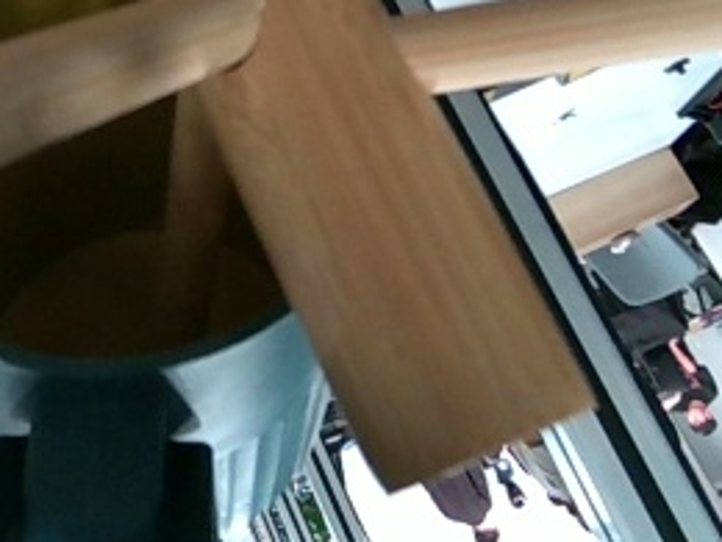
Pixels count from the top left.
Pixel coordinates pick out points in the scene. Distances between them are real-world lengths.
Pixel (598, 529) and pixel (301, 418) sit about 378 millimeters from each other.
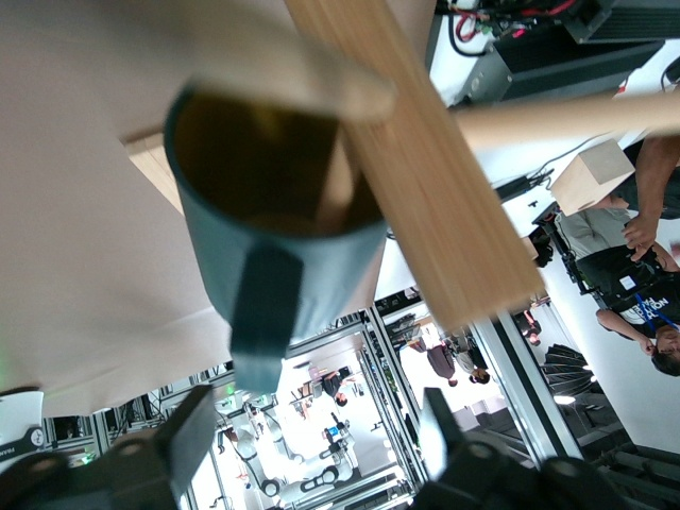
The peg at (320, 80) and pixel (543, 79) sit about 501 millimeters from each other.
